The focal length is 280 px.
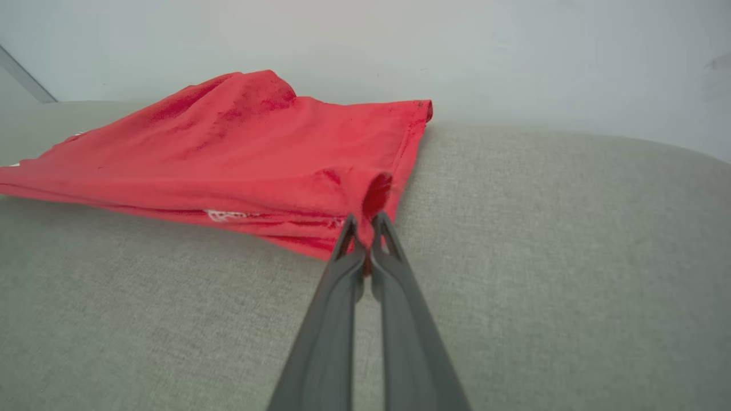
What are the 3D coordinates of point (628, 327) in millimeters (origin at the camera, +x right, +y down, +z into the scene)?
(155, 73, 156)

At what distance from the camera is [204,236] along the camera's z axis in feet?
0.710

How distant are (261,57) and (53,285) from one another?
0.412 m

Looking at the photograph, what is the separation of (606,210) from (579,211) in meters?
0.022

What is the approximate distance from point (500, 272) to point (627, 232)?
4.17 inches

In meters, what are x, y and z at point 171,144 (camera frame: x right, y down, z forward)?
(-0.194, -0.058, 0.277)

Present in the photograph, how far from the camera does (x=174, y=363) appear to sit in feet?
0.527

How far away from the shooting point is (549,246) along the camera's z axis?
0.192 meters

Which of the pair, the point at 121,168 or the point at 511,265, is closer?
the point at 511,265

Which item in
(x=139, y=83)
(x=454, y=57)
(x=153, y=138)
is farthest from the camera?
(x=139, y=83)

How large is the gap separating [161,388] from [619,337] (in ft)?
0.864

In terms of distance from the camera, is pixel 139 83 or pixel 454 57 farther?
pixel 139 83

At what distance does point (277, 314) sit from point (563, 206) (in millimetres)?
222

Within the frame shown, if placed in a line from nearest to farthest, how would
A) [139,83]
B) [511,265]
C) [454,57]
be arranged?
[511,265] < [454,57] < [139,83]

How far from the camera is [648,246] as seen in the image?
188 millimetres

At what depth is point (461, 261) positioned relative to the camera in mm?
188

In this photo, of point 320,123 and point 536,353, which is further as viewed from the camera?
point 320,123

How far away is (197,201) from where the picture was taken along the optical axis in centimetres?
19.3

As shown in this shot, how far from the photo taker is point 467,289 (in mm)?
176

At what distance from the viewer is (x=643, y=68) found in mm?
341

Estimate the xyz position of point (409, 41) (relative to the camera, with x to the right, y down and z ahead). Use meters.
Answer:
(0.064, -0.228, 0.392)

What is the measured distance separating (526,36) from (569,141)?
175 millimetres

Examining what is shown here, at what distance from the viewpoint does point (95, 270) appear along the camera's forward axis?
0.205m
